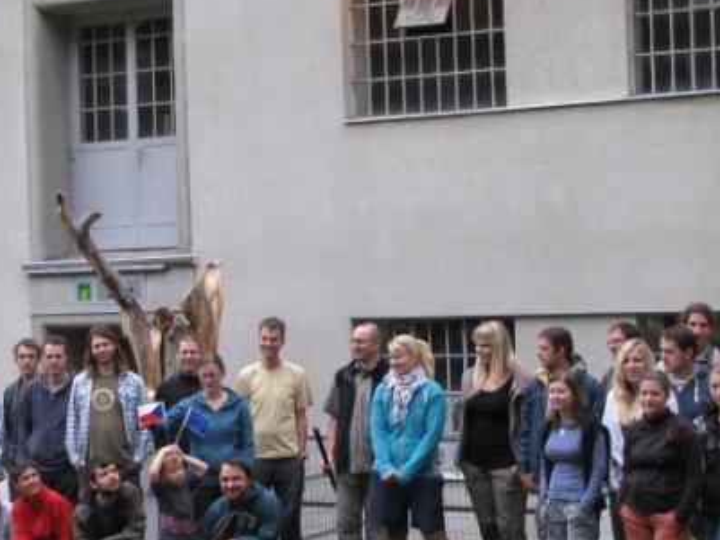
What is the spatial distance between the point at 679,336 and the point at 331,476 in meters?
3.39

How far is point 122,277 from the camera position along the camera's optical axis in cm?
1800

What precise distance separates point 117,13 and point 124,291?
3.67 m

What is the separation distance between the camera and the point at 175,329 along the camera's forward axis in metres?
15.5

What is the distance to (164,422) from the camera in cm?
1292

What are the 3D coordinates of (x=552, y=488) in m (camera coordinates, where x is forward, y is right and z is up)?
(11.68, 1.21, -1.38)

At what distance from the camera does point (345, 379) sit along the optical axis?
1324 cm

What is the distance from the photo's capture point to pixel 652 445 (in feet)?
35.9

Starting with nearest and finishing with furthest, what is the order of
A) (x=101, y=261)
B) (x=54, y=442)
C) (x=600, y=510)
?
(x=600, y=510)
(x=54, y=442)
(x=101, y=261)

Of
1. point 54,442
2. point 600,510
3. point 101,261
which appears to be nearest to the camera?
point 600,510

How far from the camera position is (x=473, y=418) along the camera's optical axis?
12394 mm

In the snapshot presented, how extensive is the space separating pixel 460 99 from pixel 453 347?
2.22 m

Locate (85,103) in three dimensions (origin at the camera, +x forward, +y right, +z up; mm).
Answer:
(18929, -2837, 1725)

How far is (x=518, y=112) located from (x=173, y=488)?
5.38m

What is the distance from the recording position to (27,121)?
18.5 meters

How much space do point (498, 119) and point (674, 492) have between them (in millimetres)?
5827

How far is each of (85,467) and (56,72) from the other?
21.2ft

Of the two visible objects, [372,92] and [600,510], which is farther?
[372,92]

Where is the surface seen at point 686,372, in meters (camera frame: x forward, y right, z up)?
(11.64, 2.05, -0.64)

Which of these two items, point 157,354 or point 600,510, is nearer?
point 600,510

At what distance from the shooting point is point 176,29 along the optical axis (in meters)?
17.7

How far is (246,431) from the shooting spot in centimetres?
1287

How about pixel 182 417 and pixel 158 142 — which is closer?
pixel 182 417
